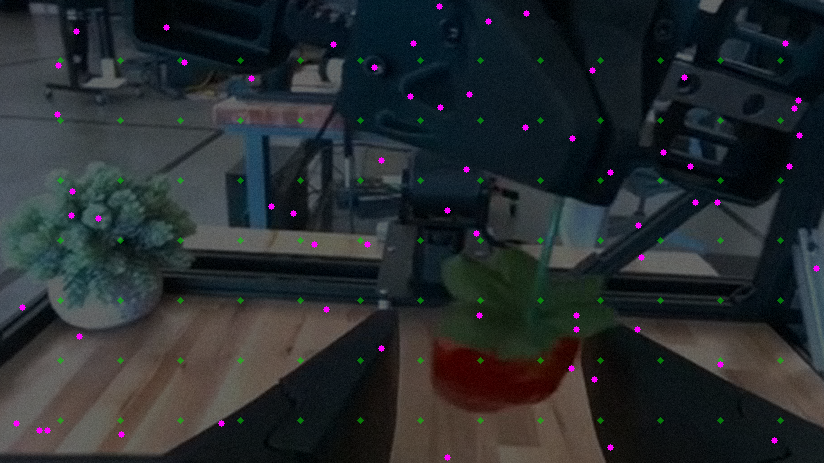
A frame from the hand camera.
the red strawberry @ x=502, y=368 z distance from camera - 11 cm
